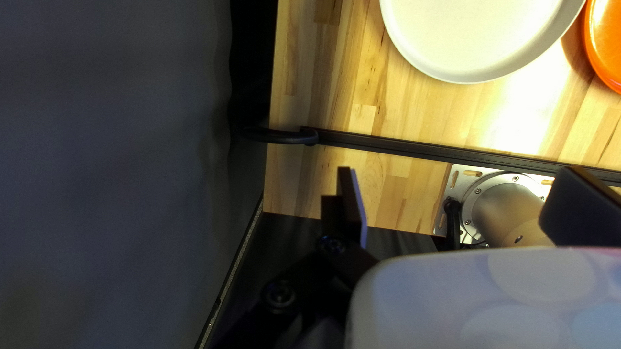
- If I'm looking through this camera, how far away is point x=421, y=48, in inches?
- ~18.1 inches.
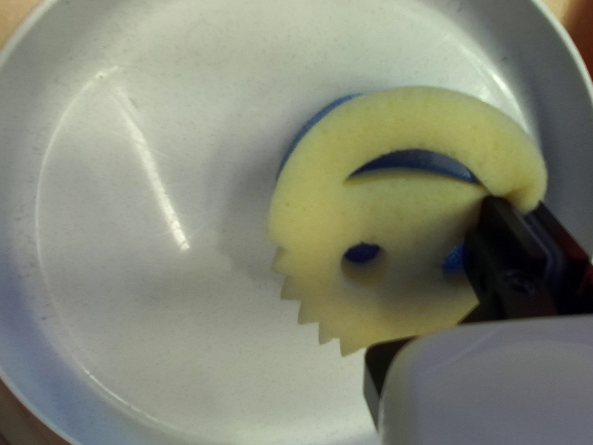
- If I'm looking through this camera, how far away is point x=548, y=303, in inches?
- ~3.9 inches.
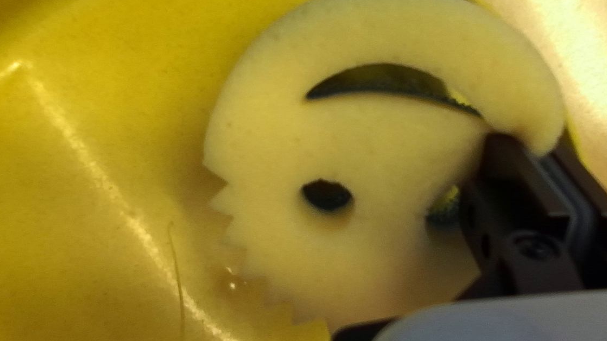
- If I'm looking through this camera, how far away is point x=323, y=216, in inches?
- ~6.4 inches.
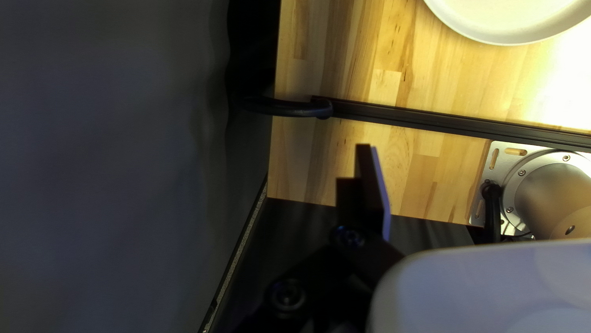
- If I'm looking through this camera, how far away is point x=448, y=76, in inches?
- ~19.0 inches.
